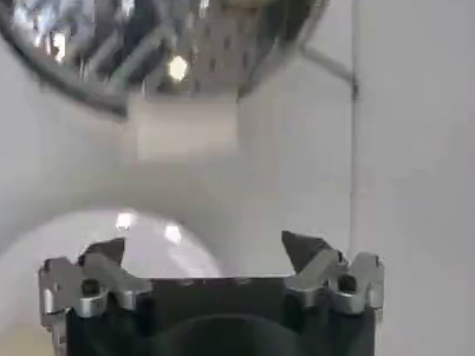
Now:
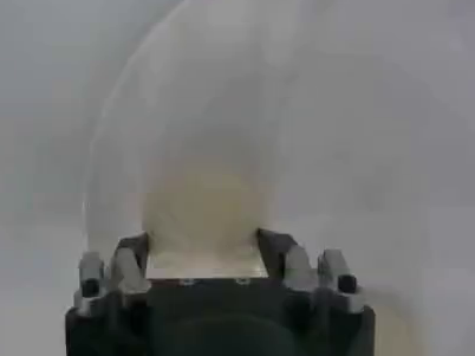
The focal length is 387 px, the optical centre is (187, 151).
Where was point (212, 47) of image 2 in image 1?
[38, 258]
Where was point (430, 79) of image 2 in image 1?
[160, 275]
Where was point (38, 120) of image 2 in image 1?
out of view
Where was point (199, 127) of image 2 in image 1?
[27, 301]
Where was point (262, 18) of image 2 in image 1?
[68, 243]
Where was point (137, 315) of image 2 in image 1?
on the gripper
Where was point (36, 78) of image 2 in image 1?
out of view
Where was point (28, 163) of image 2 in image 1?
out of view
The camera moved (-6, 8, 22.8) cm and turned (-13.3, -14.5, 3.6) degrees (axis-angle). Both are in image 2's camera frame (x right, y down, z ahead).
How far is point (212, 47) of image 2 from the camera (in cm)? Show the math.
Match in image 1: (38, 258)
Lens distortion: small
Corrected for the turn = (38, 258) rotated by (13.3, 14.5, -3.6) degrees = (150, 167)
Parallax in y = 167 − 47 = 120 px
Pixels from centre = 167 − 151 = 16 px
Depth = (focal length × move down − pixels from centre × move ahead) / parallax = (387 × 8 − 16 × 22.8) / 120 = (3096 − 364.8) / 120 = 2731.2 / 120 = 22.8 cm
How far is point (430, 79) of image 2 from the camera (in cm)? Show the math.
Match in image 1: (160, 275)
Lens distortion: small
Corrected for the turn = (160, 275) rotated by (13.3, 14.5, -3.6) degrees = (263, 180)
Parallax in x = 263 − 430 = -167 px
Pixels from centre = 263 − 187 = 76 px
Depth = (focal length × move right − pixels from centre × move ahead) / parallax = (387 × (-6) − 76 × 22.8) / (-167) = (-2322 − 1732.8) / (-167) = -4054.8 / (-167) = 24.3 cm
